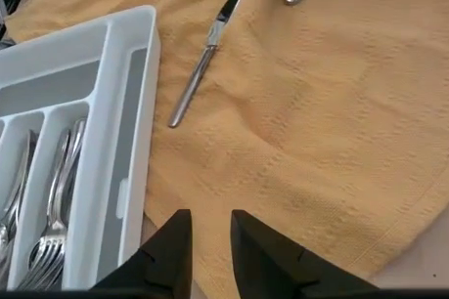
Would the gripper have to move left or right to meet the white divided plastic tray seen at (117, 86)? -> left
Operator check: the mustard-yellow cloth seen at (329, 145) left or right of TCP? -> right
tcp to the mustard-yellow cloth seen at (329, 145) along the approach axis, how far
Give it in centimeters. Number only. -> 16.6
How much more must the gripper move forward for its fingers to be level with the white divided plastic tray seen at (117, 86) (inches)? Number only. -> 11.7
